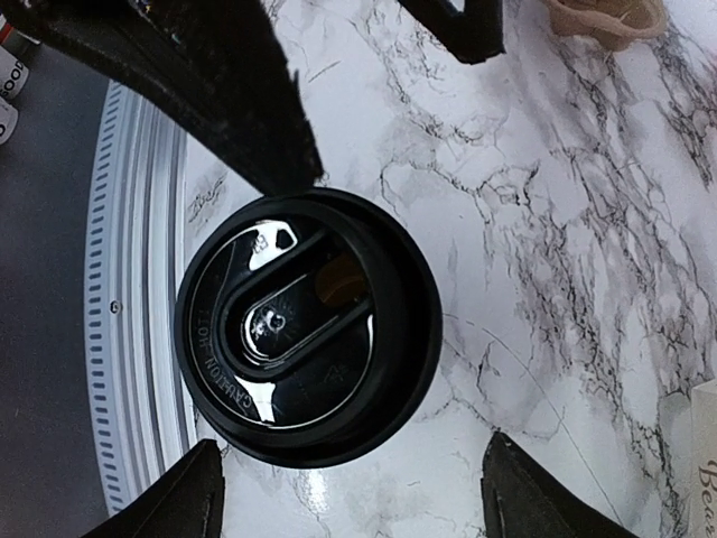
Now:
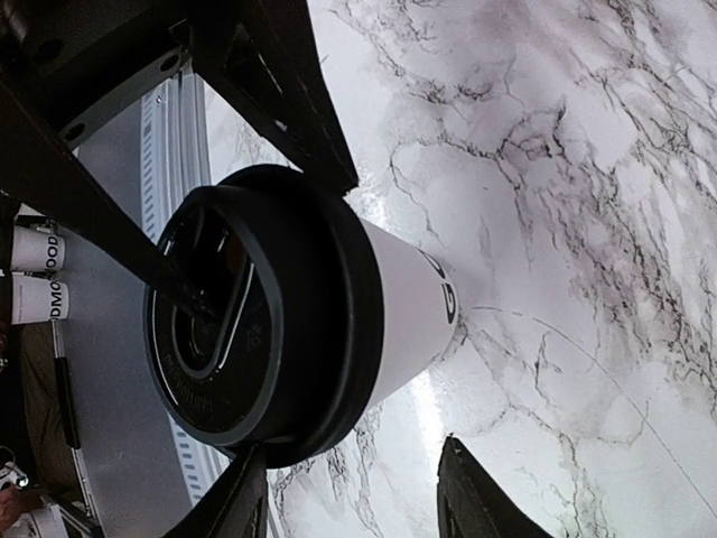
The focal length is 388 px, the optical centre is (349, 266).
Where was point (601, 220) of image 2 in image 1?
[548, 262]
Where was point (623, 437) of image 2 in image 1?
[543, 433]
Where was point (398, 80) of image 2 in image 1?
[402, 105]
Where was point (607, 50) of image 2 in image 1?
[581, 134]
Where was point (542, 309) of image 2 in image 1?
[491, 323]
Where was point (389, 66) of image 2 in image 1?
[396, 91]
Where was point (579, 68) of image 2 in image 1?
[556, 142]
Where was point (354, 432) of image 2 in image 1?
hidden
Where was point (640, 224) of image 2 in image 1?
[577, 271]
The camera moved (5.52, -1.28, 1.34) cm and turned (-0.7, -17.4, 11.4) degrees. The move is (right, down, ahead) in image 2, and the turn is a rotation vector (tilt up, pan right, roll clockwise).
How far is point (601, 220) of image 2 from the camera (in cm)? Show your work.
In image 1: (548, 262)
Lens distortion: too large to triangulate
Depth by eye ≈ 14.9 cm
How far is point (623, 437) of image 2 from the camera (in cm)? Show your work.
In image 1: (543, 433)
Lens distortion: too large to triangulate
Depth by eye ≈ 13.4 cm
